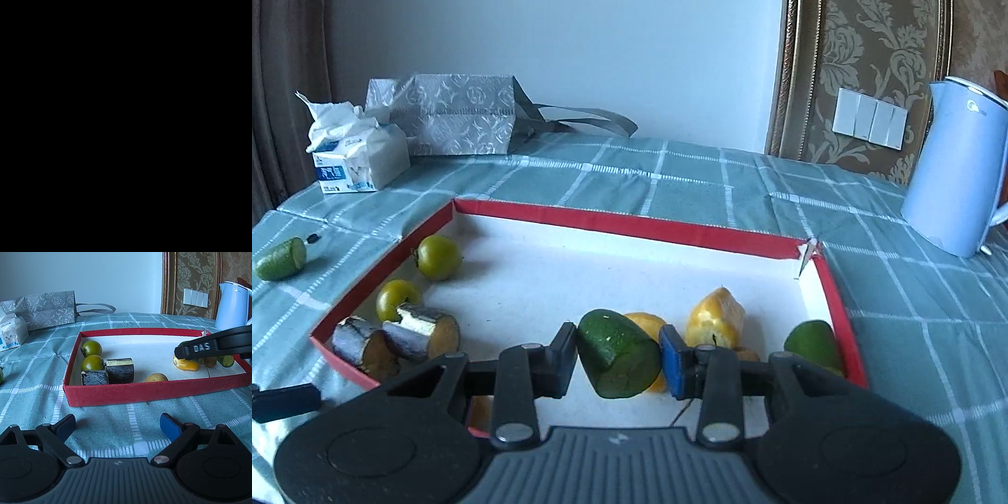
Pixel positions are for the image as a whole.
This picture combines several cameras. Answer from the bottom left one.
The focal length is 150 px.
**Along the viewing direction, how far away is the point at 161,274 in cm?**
60.2

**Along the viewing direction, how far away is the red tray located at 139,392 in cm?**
16.8

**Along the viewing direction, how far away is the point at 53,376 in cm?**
22.2

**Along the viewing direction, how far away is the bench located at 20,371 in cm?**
23.4

